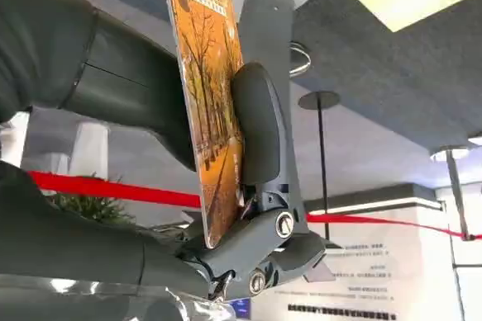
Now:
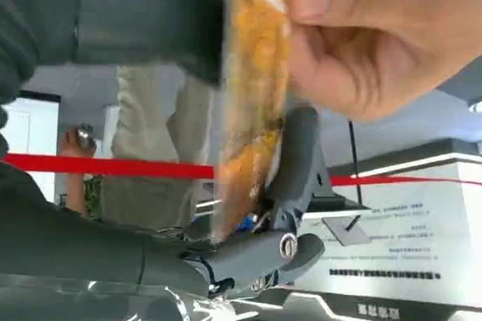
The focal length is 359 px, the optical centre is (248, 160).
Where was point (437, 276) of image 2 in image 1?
[393, 318]
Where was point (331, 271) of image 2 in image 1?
[289, 307]
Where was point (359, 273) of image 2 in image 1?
[317, 310]
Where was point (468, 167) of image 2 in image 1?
[426, 212]
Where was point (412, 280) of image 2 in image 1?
[369, 320]
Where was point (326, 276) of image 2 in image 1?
[285, 312]
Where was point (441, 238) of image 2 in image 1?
[398, 279]
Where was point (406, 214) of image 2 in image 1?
[366, 253]
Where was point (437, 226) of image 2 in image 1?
[395, 267]
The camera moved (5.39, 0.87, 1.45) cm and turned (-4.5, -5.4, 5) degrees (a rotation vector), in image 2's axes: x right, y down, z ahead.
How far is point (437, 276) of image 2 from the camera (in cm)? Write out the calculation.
In image 1: (393, 318)
Lens distortion: small
Without the rotation = (393, 318) rotated by (4.5, 5.4, -5) degrees = (441, 277)
Parallax in x = 441 − 437 = 4 px, too small to triangulate
Depth by eye ≈ 461.8 cm
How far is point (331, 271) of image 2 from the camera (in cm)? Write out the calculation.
In image 1: (289, 307)
Lens distortion: small
Without the rotation = (289, 307) rotated by (4.5, 5.4, -5) degrees = (333, 272)
Parallax in x = 333 − 331 = 2 px, too small to triangulate
Depth by eye ≈ 560.3 cm
